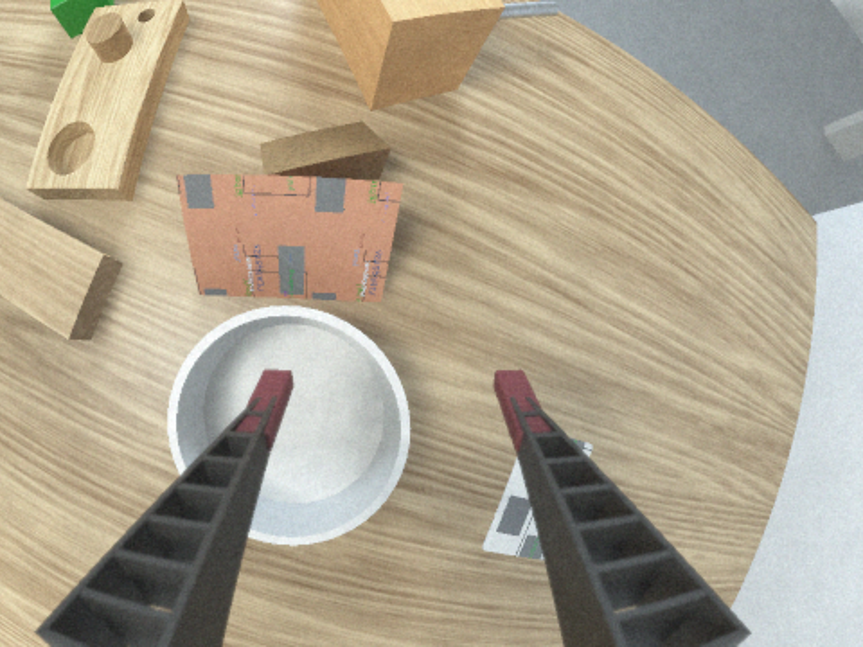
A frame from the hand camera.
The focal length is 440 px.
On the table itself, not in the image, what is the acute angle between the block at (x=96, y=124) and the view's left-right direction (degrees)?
85
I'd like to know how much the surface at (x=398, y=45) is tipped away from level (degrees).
90
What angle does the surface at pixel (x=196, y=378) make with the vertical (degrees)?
2
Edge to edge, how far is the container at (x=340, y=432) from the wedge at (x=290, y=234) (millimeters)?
11
